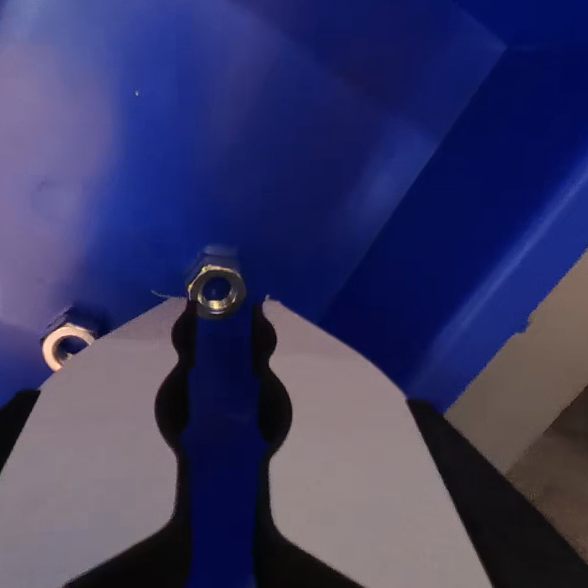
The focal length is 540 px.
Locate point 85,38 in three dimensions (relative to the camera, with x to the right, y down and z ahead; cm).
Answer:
(-5.1, -6.0, 12.9)

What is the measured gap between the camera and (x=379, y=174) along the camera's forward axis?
158 mm

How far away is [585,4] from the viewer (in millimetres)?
120

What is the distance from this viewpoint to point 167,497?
0.232 ft

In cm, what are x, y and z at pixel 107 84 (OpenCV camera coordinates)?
(-4.7, -5.1, 13.3)

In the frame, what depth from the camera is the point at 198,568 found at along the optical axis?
167mm

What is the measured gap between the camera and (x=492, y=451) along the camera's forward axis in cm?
21.3

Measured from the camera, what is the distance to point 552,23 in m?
0.133

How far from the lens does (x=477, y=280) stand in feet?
0.413

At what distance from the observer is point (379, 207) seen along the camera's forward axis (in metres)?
0.161

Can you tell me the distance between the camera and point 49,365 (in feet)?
0.480
